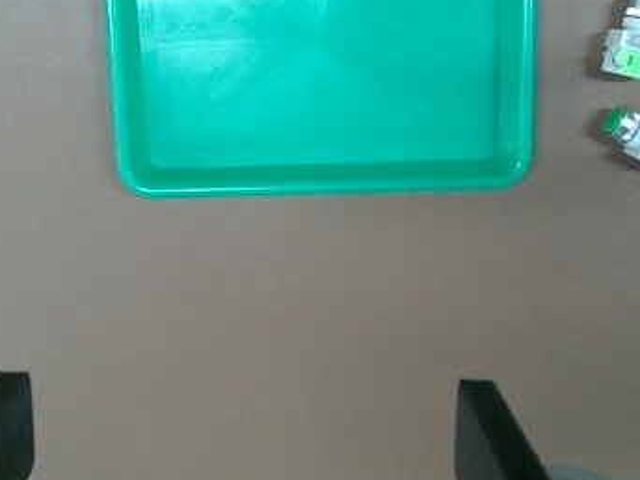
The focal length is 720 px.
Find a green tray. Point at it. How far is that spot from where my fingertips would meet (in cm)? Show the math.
Where the fingertips would meet: pixel (245, 422), depth ≈ 16.4 cm
Green tray: pixel (319, 30), depth ≈ 59.1 cm
Forward = object depth − fingertip depth = 59.1 − 16.4 = 42.7 cm
Right of the fingertips ≈ 3.4 cm
Down from the fingertips ≈ -15.9 cm
Total distance = √(forward² + right² + down²) = √(42.7² + 3.4² + (-15.9)²) = 45.7 cm
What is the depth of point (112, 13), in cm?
57.2
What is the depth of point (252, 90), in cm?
60.2
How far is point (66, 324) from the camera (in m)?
0.642
